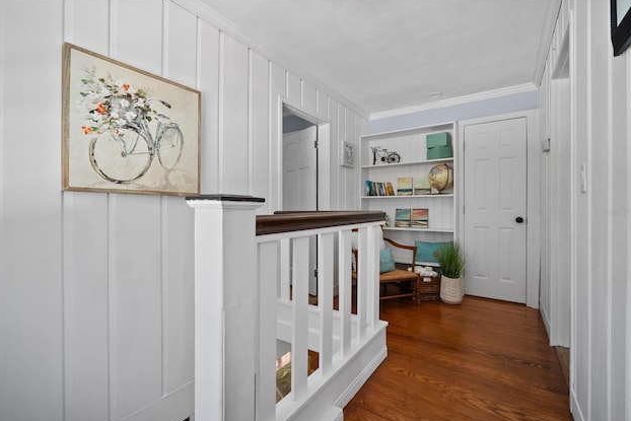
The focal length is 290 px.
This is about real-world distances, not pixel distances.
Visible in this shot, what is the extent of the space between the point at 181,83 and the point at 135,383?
176 cm

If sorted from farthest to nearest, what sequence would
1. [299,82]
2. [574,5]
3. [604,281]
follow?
[299,82]
[574,5]
[604,281]

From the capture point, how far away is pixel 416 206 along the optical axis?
12.8 feet

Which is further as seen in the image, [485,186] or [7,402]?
[485,186]

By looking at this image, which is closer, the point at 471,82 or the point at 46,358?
the point at 46,358

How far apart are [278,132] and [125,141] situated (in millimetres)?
1296

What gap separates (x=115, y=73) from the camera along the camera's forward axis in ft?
4.91

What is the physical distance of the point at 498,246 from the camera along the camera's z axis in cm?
330

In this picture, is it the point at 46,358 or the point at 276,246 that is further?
the point at 46,358

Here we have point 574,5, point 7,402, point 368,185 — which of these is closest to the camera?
point 7,402

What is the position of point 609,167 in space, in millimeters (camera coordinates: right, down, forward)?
(983, -143, 971)

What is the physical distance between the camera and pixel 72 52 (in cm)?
135

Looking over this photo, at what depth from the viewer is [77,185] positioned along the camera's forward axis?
4.51 feet

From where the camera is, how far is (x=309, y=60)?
106 inches

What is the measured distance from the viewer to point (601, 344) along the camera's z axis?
1045 mm

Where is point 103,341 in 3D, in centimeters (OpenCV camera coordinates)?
(-107, 66, 146)

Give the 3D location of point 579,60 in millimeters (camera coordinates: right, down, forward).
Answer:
(1245, -708, 1369)

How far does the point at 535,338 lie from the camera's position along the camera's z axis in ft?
7.47

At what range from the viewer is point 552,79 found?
2.17 meters

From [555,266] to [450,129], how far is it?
2.03 metres

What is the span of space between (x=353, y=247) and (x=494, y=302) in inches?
65.2

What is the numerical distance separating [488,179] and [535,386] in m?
2.31

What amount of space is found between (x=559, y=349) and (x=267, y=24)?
3172mm
